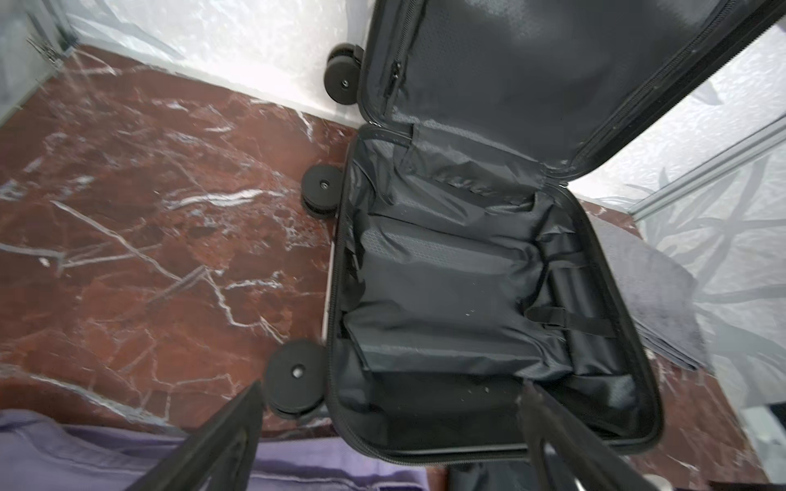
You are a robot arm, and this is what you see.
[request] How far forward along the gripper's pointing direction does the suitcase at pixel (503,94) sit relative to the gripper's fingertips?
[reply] Estimated 12.7in.
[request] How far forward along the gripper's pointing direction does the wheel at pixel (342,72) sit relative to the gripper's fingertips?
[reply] Estimated 13.7in.
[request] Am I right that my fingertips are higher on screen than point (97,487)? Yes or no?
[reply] Yes.
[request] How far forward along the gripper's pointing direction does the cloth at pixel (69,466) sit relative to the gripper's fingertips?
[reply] Estimated 1.8in.
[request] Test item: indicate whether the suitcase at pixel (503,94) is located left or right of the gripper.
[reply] I'd say right.
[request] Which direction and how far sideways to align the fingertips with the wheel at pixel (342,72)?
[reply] From here, 2.3in left.
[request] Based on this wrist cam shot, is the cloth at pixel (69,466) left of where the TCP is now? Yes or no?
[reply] yes
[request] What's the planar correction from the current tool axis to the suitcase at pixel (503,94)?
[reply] It's 5.7in right and 3.5in up in the gripper's frame.
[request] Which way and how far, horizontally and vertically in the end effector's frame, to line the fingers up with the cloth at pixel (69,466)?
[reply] The in-plane displacement from the gripper axis to the cloth at pixel (69,466) amounts to 8.6in left and 4.8in down.
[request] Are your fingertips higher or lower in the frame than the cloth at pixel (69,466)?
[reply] The fingertips are higher in the frame.
